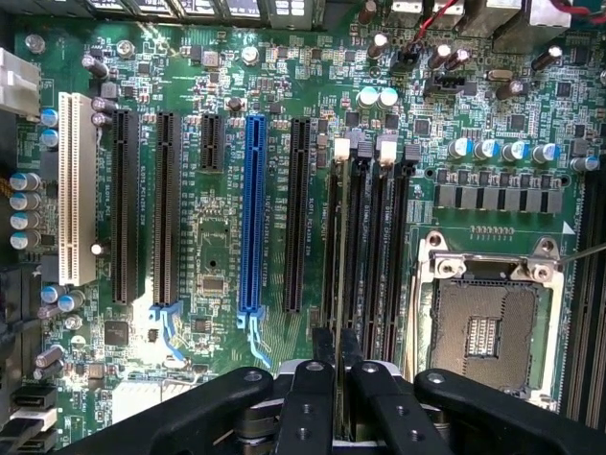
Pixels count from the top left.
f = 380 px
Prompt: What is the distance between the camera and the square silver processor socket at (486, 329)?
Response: ~7.3 inches.

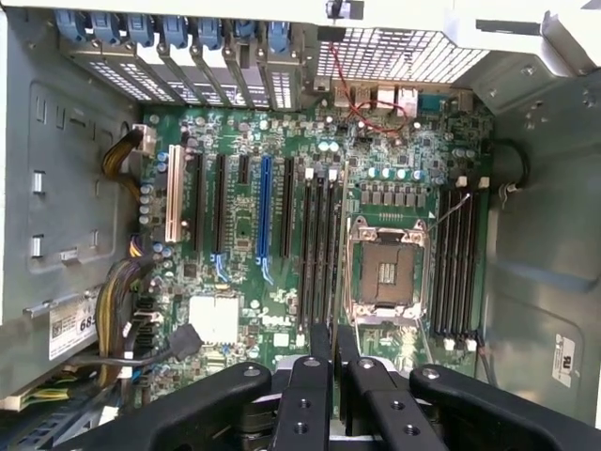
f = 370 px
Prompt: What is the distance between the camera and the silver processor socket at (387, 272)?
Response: ~13.4 inches.

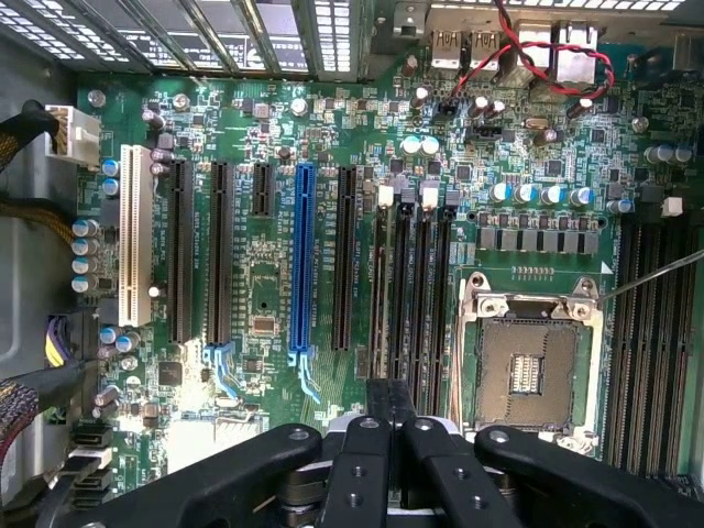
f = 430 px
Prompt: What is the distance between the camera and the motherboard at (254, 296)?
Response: ~8.6 inches.

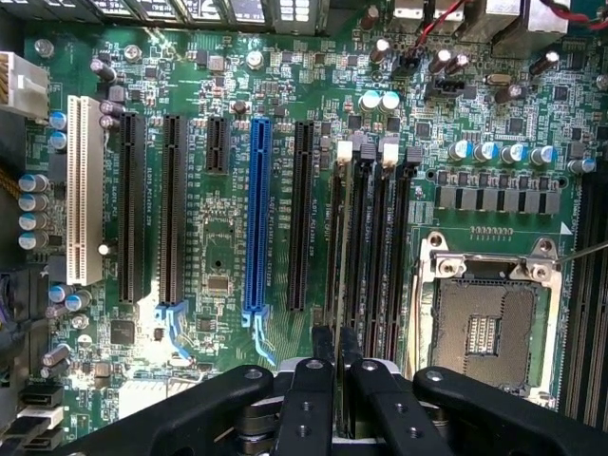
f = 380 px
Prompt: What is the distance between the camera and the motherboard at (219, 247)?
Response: ~7.2 inches.

